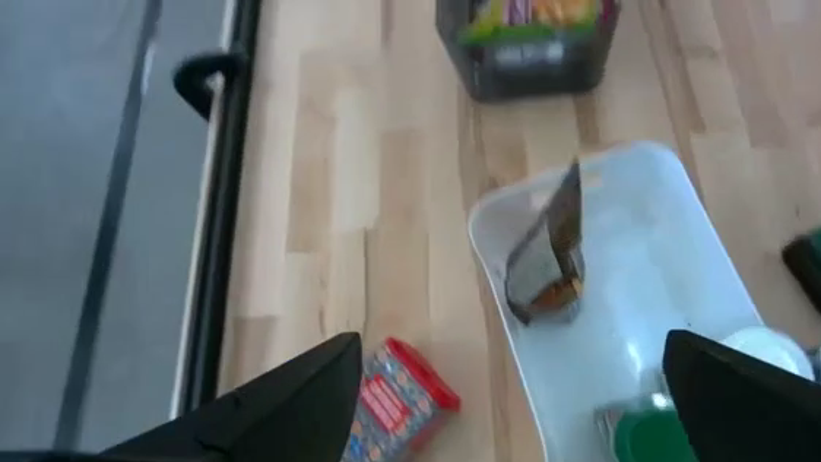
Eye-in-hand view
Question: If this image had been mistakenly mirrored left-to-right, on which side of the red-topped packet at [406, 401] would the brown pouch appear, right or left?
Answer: left

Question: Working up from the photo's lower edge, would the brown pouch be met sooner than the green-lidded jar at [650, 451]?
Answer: no

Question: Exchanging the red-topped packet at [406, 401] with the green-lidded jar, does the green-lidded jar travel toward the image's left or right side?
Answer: left

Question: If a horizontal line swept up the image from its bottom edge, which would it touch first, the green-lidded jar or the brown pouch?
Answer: the green-lidded jar

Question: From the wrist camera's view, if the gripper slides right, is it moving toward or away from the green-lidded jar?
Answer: toward

